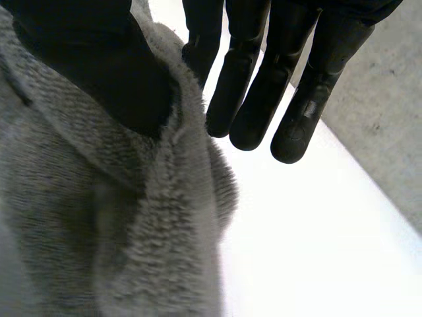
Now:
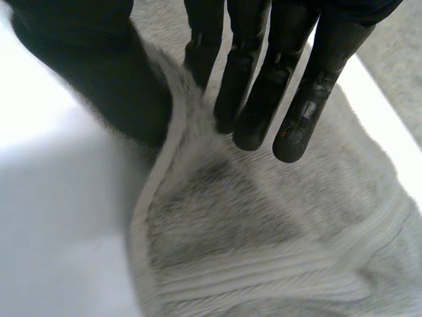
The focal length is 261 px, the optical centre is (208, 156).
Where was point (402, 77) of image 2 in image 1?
[355, 127]
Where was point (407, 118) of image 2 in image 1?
[365, 163]
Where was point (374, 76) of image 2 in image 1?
[331, 127]
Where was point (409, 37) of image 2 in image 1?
[354, 93]
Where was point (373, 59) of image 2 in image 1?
[327, 112]
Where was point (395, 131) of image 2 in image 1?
[357, 177]
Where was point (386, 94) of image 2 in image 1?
[344, 142]
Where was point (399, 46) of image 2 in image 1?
[347, 101]
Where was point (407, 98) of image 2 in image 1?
[362, 145]
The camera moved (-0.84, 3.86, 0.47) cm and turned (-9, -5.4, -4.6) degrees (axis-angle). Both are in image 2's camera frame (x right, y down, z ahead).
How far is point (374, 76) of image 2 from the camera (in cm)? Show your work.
Same point in image 1: (331, 127)
Lens distortion: small
Without the rotation = (331, 127) rotated by (9, 5.4, 4.6) degrees = (371, 94)
Shift in y = 94 - 76 = 18 px
Pixels from centre = 94 - 156 = -62 px
Depth = (focal length * move down - pixels from centre * move ahead) / shift = (261 * 3.86 - (-62) * 0.47) / 18 = (1007.46 - (-29.14)) / 18 = 1036.6 / 18 = 57.6 cm
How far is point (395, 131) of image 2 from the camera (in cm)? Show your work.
Same point in image 1: (357, 177)
Lens distortion: small
Without the rotation = (357, 177) rotated by (9, 5.4, 4.6) degrees = (390, 150)
Shift in y = 150 - 131 = 19 px
Pixels from centre = 150 - 156 = -6 px
Depth = (focal length * move down - pixels from centre * move ahead) / shift = (261 * 3.86 - (-6) * 0.47) / 19 = (1007.46 - (-2.82)) / 19 = 1010.28 / 19 = 53.2 cm
